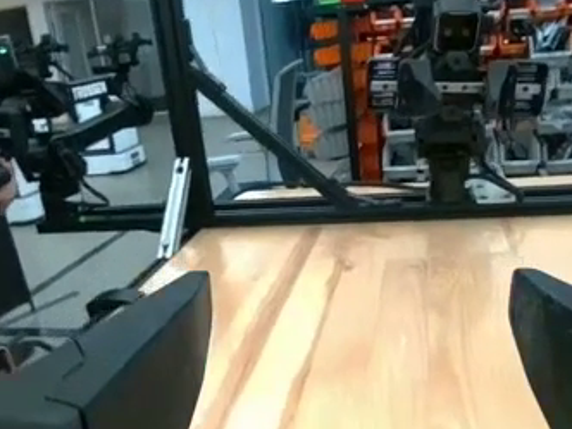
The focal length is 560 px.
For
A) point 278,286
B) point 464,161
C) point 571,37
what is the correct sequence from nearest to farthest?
point 278,286, point 464,161, point 571,37

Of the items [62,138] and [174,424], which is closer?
[174,424]

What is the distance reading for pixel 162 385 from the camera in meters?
0.082

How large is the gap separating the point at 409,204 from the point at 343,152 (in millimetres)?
2239

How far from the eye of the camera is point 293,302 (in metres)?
0.569

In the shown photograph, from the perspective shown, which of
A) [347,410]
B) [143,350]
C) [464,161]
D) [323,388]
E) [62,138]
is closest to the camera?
[143,350]

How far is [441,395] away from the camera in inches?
15.81

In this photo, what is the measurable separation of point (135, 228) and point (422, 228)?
17.20 inches

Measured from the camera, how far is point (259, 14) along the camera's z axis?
4.938m

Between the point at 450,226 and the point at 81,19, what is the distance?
482.9 cm

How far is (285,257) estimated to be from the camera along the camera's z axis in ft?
2.257

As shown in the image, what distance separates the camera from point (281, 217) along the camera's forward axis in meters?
0.804

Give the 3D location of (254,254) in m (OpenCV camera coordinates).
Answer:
(-0.039, 0.049, 0.707)

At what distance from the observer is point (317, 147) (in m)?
3.030

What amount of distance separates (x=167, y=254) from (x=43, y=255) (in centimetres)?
296.2

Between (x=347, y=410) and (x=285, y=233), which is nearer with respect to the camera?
(x=347, y=410)

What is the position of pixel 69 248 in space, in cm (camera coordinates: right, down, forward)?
(-132.7, 21.0, 348.0)

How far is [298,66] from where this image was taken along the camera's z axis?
2843 mm

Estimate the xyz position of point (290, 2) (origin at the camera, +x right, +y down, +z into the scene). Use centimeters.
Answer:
(4.1, -188.7, 490.1)

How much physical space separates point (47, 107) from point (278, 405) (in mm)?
541

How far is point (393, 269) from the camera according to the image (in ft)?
2.004

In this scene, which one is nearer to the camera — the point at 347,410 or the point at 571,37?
the point at 347,410

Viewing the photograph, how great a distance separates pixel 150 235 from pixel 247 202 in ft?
0.497
